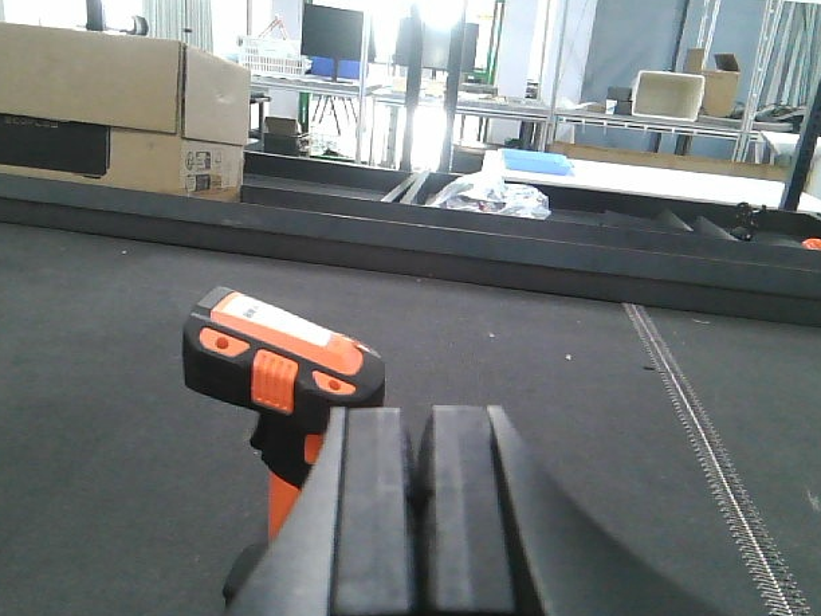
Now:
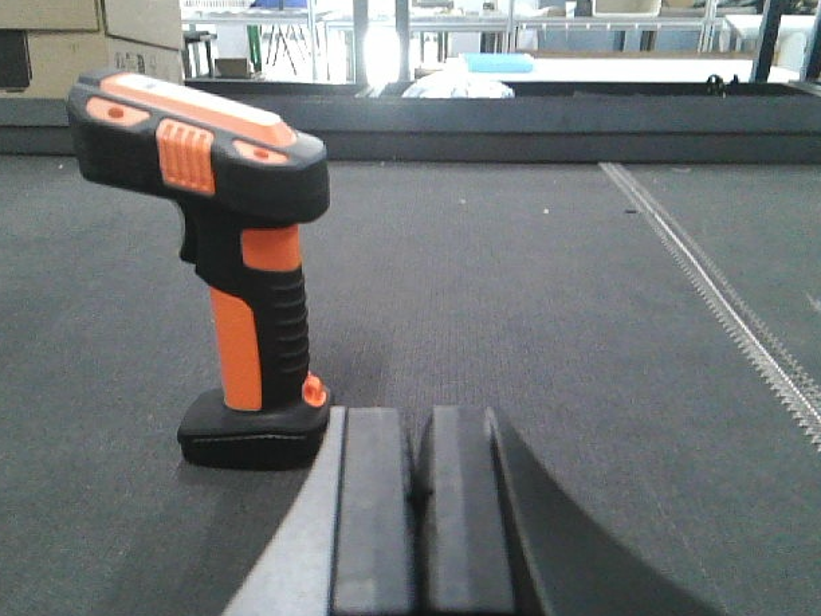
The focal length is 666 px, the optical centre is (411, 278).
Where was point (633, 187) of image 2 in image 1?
[653, 338]
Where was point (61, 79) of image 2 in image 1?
[135, 173]
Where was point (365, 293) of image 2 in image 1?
hidden
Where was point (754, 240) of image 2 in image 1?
[762, 417]
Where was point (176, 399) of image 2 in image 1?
[220, 540]
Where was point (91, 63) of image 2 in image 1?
[165, 160]
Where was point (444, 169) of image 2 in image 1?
[476, 294]
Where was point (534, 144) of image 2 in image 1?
[563, 278]
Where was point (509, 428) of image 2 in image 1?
on the gripper
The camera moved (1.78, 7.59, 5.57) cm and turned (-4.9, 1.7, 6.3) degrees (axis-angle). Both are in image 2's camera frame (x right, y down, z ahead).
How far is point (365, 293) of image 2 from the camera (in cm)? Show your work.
Same point in image 1: hidden, so can't triangulate
Depth ≈ 52.8 cm
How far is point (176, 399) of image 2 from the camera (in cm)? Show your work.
Same point in image 1: (220, 540)
Lens distortion: small
Without the rotation = (220, 540) rotated by (4.9, -1.7, -6.3) degrees = (231, 498)
Parallax in y = 498 - 399 = 99 px
Pixels from centre = 498 - 278 = 220 px
Depth = (focal length · move down - pixels from centre · move ahead) / parallax = (666 · 7.59 - 220 · 5.57) / 99 = (5054.94 - 1225.4) / 99 = 3829.54 / 99 = 38.7 cm
